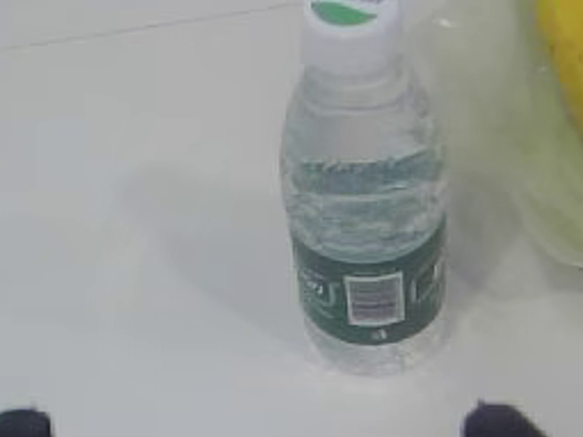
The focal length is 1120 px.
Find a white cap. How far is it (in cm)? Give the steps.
Pixel: (350, 10)
Edges: (305, 24), (401, 24)
Size in pixels = 401 - 305 = 96 px
Actual size: about 2.8 cm
Distance from the camera = focal length * actual size / size in pixels = 1120 * 2.8 / 96 = 32.7 cm
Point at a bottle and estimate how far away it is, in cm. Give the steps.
Pixel: (360, 136)
Edges: (282, 173), (442, 173)
Size in pixels = 442 - 282 = 160 px
Actual size: about 5.4 cm
Distance from the camera = focal length * actual size / size in pixels = 1120 * 5.4 / 160 = 37.8 cm
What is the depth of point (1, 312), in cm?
49.9
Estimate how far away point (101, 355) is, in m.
0.475
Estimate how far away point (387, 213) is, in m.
0.378
